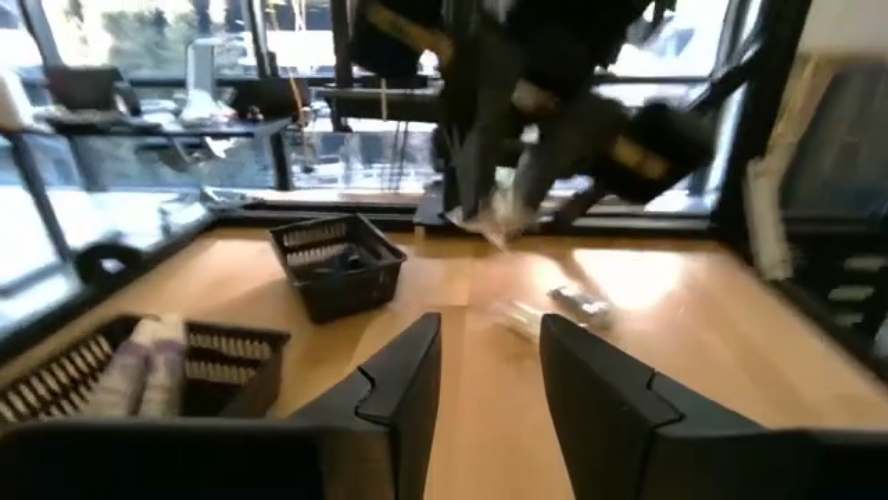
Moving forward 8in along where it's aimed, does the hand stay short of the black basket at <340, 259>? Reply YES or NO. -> YES
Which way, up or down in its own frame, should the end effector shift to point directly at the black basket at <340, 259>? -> Go down.
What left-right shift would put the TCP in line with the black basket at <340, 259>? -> Should be 139mm to the left.
